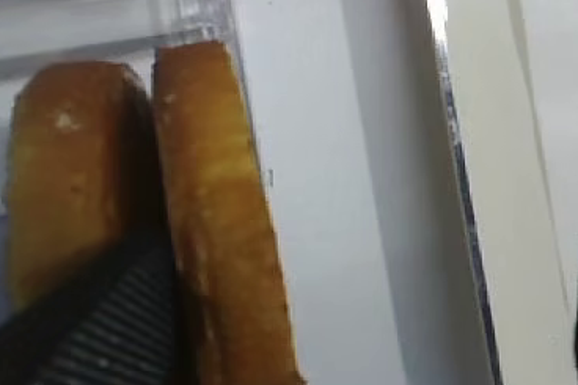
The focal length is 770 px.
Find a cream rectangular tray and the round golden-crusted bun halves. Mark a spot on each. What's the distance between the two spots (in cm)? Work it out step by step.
Cream rectangular tray: at (475, 98), depth: about 23.6 cm
Round golden-crusted bun halves: at (222, 271), depth: about 12.4 cm
Offset across the image: about 6.3 cm
Depth offset = 23.6 - 12.4 = 11.2 cm
Straight-line distance = sqrt(offset across the image^2 + depth offset^2) = sqrt(6.3^2 + 11.2^2) = 12.9 cm
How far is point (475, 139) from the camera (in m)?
0.23
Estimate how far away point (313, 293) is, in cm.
23.0
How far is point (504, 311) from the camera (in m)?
0.24
